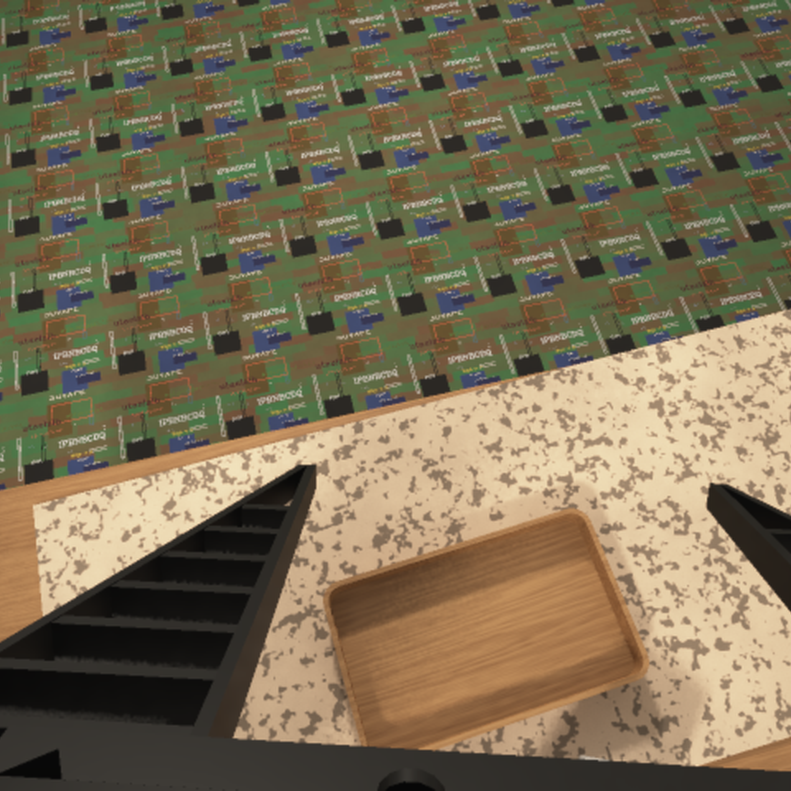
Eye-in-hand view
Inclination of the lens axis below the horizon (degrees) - 67°
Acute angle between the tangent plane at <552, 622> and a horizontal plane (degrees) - 0°
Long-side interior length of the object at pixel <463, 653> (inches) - 6.3 inches
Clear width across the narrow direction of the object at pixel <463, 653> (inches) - 3.7 inches
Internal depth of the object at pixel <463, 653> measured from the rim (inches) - 0.7 inches
